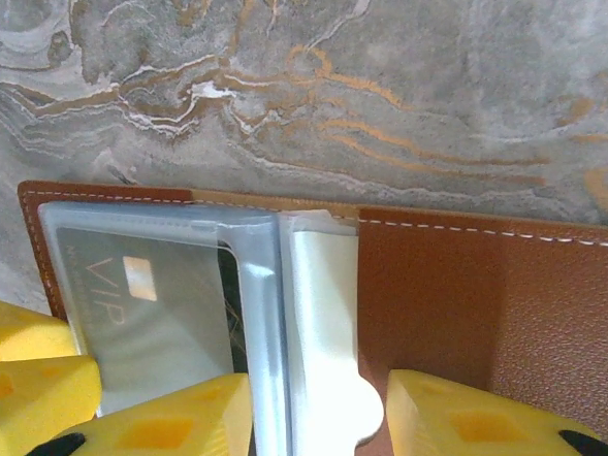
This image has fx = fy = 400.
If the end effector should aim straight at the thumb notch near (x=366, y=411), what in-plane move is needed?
Right 1.1 cm and down 0.7 cm
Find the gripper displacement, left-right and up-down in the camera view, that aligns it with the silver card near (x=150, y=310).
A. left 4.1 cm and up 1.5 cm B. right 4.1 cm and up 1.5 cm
A
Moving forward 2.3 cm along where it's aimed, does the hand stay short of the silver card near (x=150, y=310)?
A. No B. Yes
A
